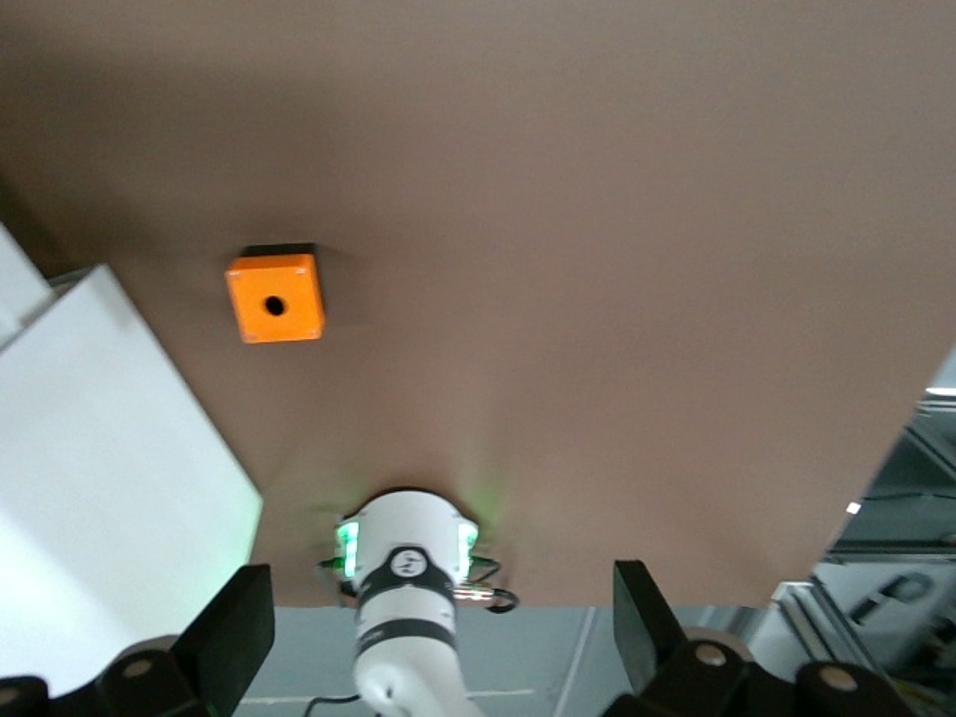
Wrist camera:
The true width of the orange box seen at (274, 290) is 8.2 cm.
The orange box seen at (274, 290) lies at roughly 54.1 cm from the camera.
